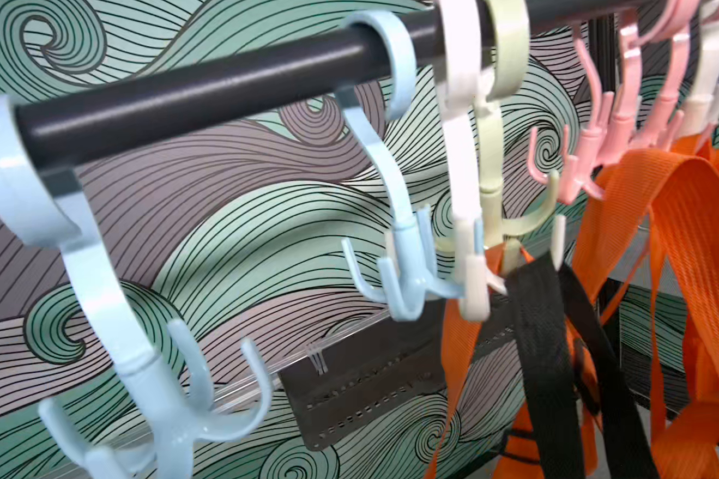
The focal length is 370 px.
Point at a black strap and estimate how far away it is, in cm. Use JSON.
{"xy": [535, 296], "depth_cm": 18.8}
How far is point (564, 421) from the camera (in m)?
0.201
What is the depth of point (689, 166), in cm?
19.8
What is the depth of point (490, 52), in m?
0.153
